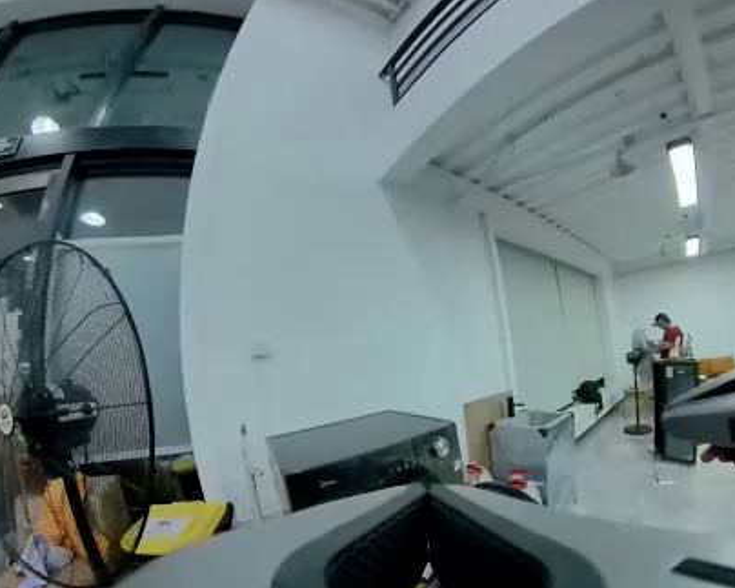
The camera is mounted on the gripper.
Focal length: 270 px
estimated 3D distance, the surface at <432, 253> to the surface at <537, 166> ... 1.30 m
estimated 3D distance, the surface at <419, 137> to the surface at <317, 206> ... 0.73 m
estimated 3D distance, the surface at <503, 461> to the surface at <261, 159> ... 2.66 m
